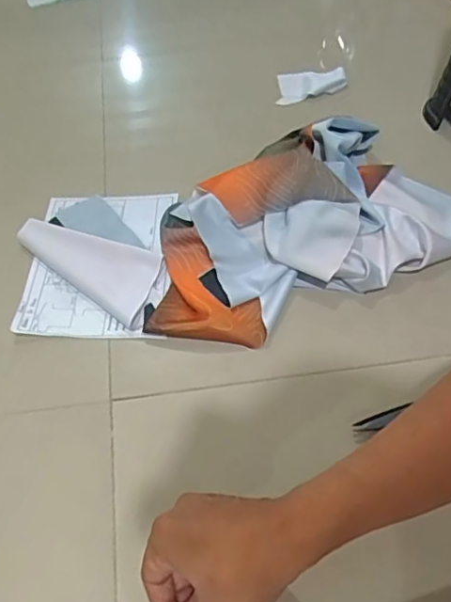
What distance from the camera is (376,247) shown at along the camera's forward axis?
600mm

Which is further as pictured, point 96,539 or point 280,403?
point 280,403

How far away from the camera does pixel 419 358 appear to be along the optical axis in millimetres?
547

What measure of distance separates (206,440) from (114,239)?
0.26 meters

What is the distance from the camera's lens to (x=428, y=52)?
44.99 inches

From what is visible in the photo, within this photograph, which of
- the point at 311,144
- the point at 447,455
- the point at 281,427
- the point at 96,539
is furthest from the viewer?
the point at 311,144

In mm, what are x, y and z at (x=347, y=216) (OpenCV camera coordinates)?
(131, -91, 599)

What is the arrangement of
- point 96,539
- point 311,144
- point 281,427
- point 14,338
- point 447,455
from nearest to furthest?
point 447,455, point 96,539, point 281,427, point 14,338, point 311,144

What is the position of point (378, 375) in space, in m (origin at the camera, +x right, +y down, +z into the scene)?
(0.146, 0.071, 0.535)

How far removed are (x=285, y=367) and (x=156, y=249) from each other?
0.20 metres

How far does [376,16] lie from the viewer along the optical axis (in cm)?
108.0

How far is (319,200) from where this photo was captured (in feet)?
1.95

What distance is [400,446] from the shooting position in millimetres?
338

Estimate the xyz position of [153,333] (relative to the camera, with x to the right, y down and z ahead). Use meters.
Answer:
(-0.073, 0.033, 0.557)

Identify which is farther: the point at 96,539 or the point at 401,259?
the point at 401,259

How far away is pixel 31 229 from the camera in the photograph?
2.052 ft

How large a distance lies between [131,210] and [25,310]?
17.6cm

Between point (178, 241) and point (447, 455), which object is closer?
point (447, 455)

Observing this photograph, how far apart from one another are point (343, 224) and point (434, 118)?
25.7cm

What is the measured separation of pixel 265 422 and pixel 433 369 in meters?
0.17

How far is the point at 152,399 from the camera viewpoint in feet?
1.71

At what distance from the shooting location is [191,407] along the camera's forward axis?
1.689ft

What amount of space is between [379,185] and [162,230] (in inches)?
10.38
